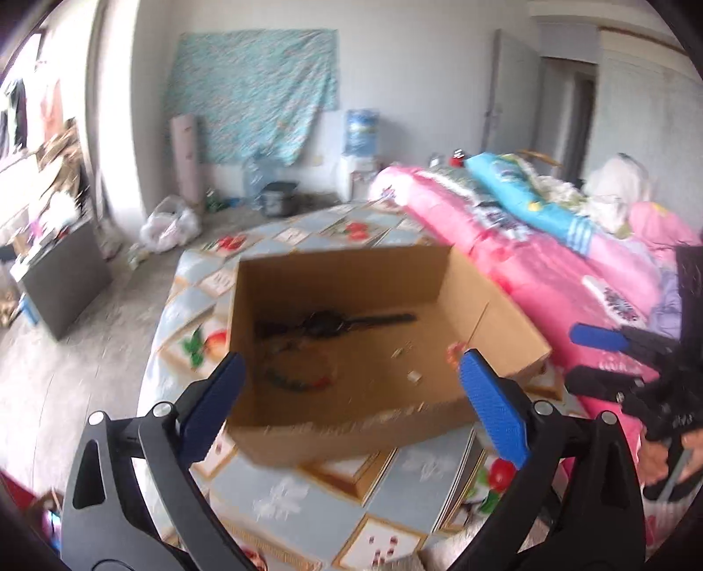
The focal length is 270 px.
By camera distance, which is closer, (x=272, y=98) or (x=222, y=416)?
(x=222, y=416)

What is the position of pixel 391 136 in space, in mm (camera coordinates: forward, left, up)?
(2070, -323, 1224)

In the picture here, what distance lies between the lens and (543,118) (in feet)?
7.156

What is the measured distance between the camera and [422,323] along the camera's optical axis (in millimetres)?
397

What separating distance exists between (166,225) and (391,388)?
1652 mm

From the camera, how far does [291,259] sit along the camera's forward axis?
0.330 meters

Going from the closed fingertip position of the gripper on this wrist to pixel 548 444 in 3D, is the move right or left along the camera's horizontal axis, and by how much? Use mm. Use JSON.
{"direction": "right", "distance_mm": 52}

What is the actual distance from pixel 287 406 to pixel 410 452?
145 millimetres

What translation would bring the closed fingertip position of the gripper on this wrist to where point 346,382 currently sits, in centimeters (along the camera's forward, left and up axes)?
(17.6, 0.8, -8.9)

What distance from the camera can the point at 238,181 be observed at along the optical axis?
1945 mm

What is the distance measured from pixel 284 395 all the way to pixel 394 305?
8.52 inches

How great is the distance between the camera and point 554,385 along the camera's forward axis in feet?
0.957

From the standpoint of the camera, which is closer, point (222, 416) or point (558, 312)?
point (222, 416)

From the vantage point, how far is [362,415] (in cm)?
27.3

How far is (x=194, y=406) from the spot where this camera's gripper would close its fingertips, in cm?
8.1

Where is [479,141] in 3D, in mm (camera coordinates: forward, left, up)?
(2264, -1273, 1398)

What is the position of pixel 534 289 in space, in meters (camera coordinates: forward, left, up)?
(0.438, -0.349, -0.020)

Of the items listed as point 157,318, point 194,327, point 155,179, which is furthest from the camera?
point 155,179

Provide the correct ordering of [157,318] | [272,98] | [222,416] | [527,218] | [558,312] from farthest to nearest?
[272,98] > [157,318] > [527,218] > [558,312] > [222,416]

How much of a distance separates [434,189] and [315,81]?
1.579 metres

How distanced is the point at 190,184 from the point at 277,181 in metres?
0.705

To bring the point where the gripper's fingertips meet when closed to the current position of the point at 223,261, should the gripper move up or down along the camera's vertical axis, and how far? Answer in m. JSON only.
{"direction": "up", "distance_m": 0.070}

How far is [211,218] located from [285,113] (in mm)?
972

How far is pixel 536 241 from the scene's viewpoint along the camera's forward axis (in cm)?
61.4

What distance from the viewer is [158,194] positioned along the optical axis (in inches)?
58.13

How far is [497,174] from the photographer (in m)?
0.767
